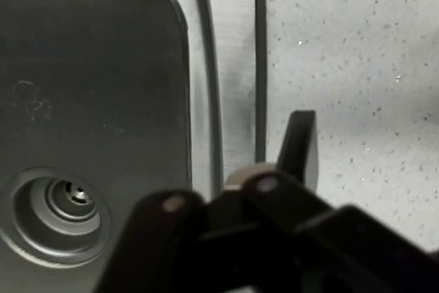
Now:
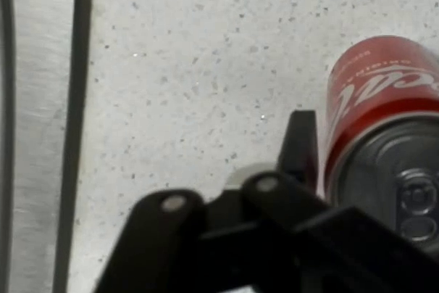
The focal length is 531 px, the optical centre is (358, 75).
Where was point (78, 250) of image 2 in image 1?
hidden
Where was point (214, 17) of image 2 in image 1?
[356, 6]
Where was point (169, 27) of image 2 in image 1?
[323, 18]
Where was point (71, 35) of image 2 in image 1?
[254, 33]
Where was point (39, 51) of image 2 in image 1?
[232, 49]
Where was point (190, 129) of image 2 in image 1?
[345, 92]
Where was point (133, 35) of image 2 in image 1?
[297, 27]
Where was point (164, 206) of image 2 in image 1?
on the gripper
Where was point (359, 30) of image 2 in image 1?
out of view
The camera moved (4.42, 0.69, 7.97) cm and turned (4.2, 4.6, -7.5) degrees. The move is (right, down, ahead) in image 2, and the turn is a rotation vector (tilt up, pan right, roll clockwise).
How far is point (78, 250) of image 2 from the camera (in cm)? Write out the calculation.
In image 1: hidden, so can't triangulate
Depth ≈ 28.4 cm
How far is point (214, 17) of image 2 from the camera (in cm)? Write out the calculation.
In image 1: (356, 6)
Lens distortion: small
Without the rotation = (356, 6) rotated by (-4.2, -4.6, 7.5) degrees = (320, 43)
Disparity in x = 320 - 214 = 106 px
Pixels from centre = 320 - 358 = -38 px
Depth = (focal length · move right - pixels from centre · move ahead) / disparity = (531 · 4.42 - (-38) · 7.97) / 106 = (2347.02 - (-302.86)) / 106 = 2649.88 / 106 = 25.0 cm
